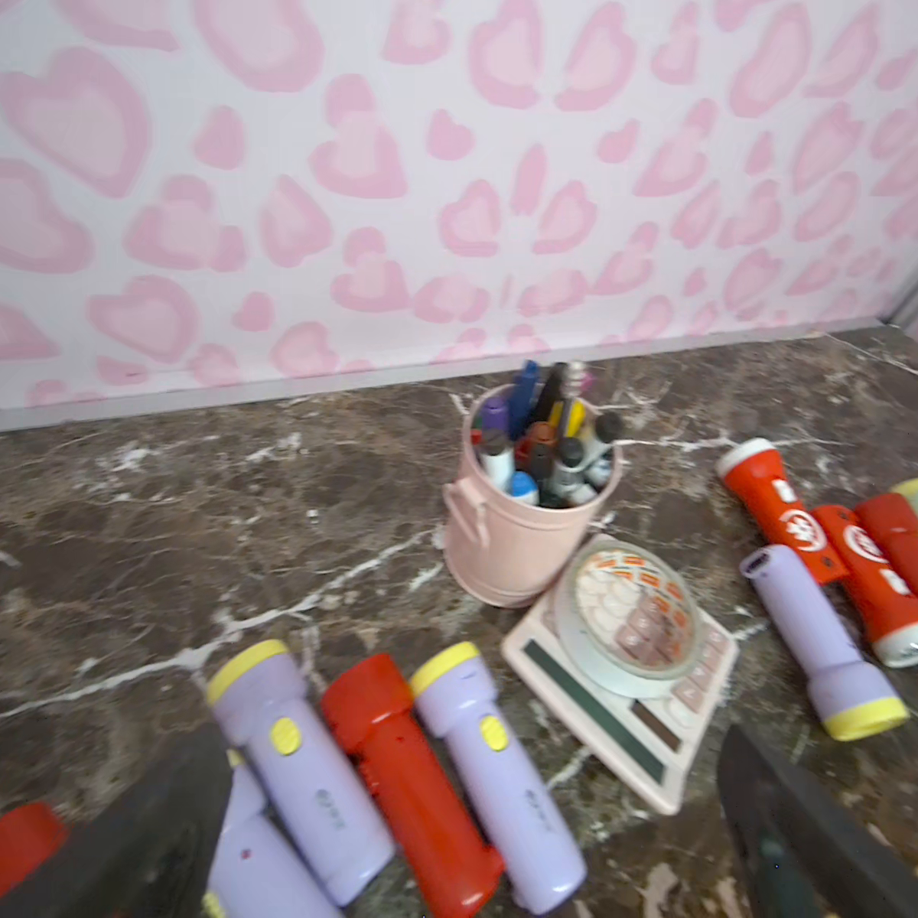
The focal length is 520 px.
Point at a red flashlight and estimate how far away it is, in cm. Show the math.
Position in the image: (454, 862)
Edges: (380, 808), (444, 774)
Apparent size = √((444 − 380)² + (808 − 774)²) = 72 px
Physical size ≈ 3.5 cm
Distance = focal length × physical size ÷ apparent size = 520 × 3.5 ÷ 72 = 25.3 cm
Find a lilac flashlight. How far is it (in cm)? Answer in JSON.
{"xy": [857, 705], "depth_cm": 31.6}
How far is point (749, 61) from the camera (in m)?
0.407
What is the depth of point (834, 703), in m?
0.325
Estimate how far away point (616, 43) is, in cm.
36.8
